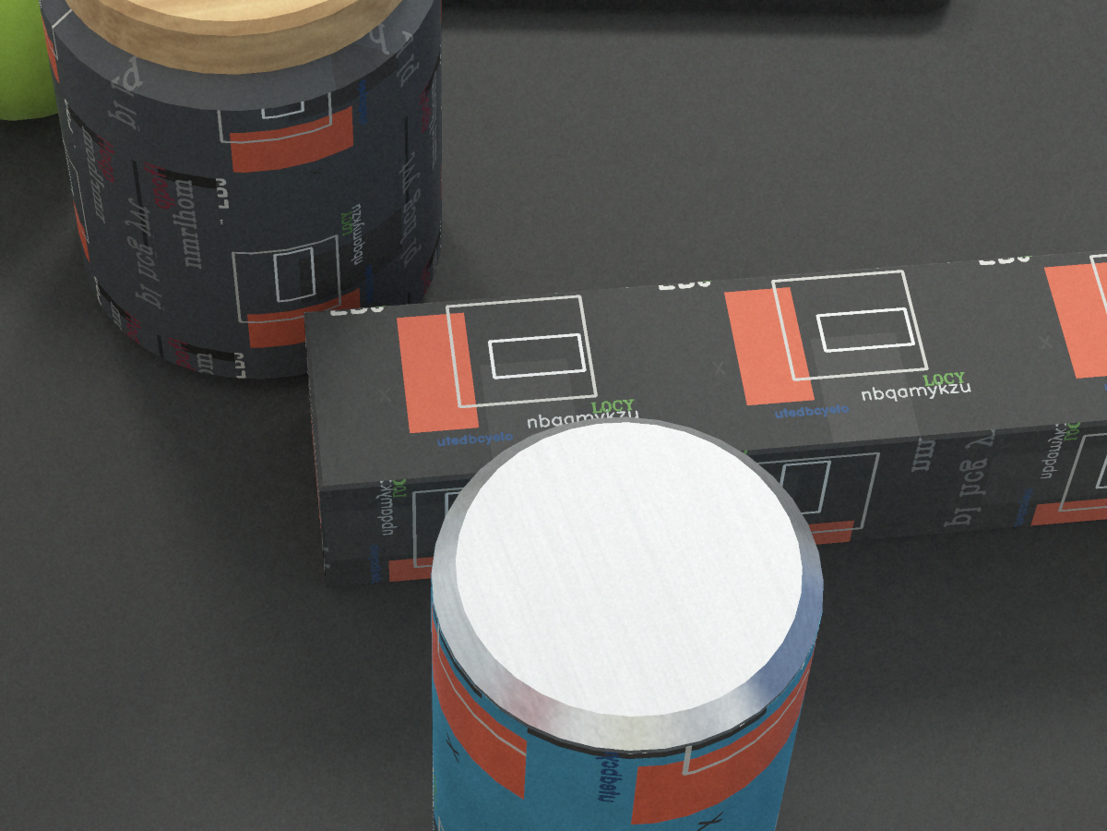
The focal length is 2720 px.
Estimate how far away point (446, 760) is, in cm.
48.2
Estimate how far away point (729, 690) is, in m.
0.440
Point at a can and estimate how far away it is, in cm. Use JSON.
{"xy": [619, 635], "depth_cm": 44.5}
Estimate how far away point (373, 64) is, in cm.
55.0
